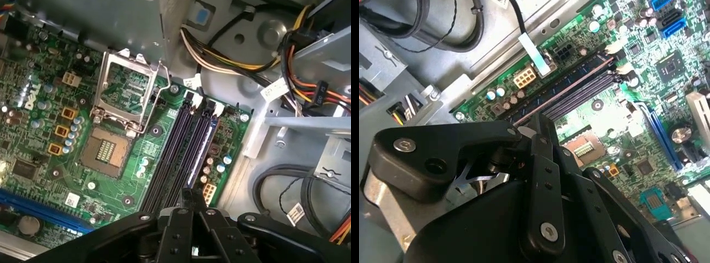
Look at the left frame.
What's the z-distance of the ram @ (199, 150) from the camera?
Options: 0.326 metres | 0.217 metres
0.217 metres
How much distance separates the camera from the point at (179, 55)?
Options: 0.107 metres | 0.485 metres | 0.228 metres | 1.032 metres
0.228 metres
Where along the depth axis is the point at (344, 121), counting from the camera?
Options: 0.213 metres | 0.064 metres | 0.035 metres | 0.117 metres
0.117 metres
